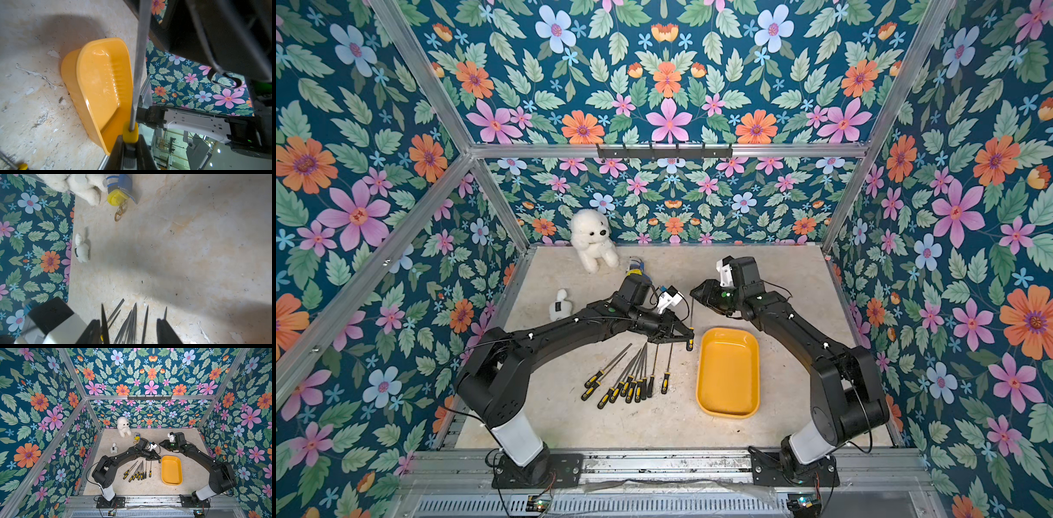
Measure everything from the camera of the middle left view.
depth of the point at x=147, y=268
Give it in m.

0.305 m.

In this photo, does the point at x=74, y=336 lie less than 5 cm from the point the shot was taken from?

No.

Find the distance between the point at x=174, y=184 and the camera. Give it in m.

0.268 m.

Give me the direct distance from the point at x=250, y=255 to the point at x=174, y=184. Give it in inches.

6.8 in.

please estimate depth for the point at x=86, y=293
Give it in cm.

50.6 cm.

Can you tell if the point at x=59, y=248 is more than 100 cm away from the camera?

No.

